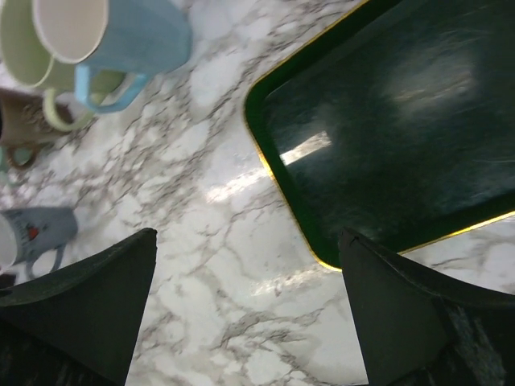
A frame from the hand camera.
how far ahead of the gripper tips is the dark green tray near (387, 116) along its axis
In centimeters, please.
That'd be 12.8 cm.
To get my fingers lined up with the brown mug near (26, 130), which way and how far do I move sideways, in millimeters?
Maybe 255 mm to the left.
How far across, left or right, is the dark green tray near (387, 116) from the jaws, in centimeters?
Looks like 10.9 cm to the right.
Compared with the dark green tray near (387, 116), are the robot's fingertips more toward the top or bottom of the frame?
The robot's fingertips are closer to the bottom edge than the dark green tray near (387, 116).
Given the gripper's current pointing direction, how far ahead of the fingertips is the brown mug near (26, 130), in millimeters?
The brown mug near (26, 130) is 202 mm ahead.
